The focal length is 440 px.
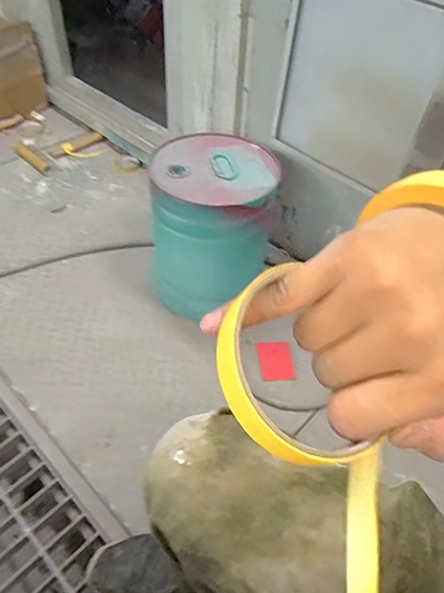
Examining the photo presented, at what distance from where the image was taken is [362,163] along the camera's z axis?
2.660 feet

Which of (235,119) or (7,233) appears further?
(7,233)

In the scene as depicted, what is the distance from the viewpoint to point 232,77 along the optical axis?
40.10 inches

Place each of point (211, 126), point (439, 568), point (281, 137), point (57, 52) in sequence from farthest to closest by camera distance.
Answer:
point (57, 52), point (211, 126), point (281, 137), point (439, 568)

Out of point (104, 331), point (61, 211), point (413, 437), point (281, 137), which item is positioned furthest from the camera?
point (61, 211)

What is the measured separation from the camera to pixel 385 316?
167mm

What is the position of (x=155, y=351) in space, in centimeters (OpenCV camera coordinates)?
(-14.7, 12.2, 96.2)

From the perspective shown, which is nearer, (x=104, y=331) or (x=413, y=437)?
(x=413, y=437)

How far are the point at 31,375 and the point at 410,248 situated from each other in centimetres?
89.6

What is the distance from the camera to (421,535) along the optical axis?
348 mm

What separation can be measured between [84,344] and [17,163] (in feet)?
2.49

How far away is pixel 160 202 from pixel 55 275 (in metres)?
0.41

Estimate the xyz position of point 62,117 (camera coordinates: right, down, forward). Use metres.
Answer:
(-0.571, -0.636, 1.562)

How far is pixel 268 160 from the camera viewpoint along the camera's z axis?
893 mm

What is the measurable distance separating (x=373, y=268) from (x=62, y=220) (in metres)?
1.21

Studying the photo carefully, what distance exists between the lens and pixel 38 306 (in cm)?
101.8

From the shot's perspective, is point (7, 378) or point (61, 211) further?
point (61, 211)

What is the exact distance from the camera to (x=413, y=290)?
16.3 cm

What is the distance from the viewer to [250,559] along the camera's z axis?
0.30 metres

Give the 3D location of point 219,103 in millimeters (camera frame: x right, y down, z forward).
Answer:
(-7, -475, 1082)

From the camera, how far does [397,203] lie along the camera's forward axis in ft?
0.70

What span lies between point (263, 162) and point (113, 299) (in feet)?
1.54

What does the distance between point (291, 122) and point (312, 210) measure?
28.0 cm
